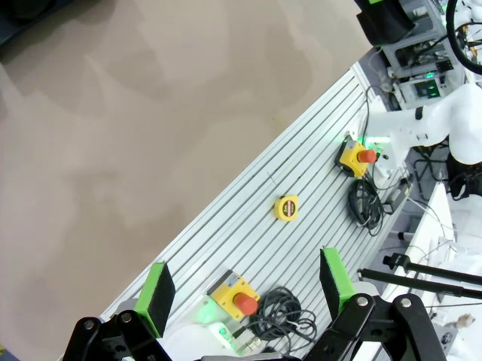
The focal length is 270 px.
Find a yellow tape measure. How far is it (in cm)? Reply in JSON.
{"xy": [285, 208], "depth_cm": 62.8}
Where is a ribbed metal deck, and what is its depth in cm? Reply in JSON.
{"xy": [301, 195], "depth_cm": 68.6}
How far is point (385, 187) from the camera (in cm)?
85.7
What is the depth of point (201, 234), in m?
0.558
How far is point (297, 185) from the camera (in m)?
0.677
